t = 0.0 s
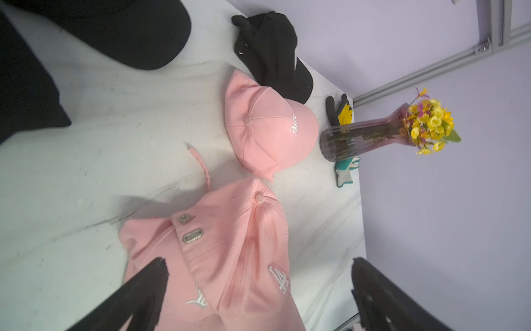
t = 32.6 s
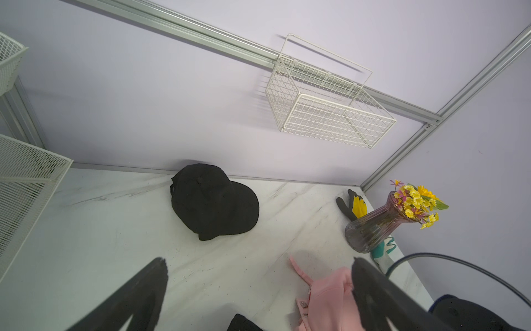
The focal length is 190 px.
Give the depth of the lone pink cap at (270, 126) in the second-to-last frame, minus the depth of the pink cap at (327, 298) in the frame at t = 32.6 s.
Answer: -7.2 centimeters
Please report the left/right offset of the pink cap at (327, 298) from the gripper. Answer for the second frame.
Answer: 14.7 centimeters right
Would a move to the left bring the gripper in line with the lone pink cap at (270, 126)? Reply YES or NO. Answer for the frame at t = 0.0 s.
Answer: NO
